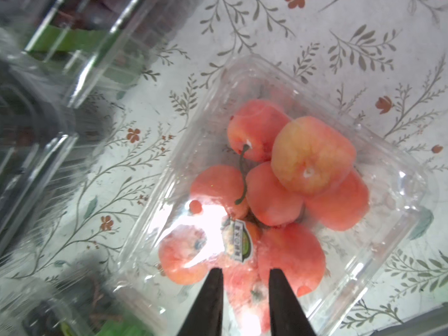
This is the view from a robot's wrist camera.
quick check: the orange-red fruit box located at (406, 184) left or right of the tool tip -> Right.
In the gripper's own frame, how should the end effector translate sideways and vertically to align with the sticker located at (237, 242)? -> 1 centimeter to the left / 2 centimeters down.
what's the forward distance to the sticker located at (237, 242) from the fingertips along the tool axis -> 4 centimeters.
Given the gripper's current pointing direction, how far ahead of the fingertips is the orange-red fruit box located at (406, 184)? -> 8 centimeters.
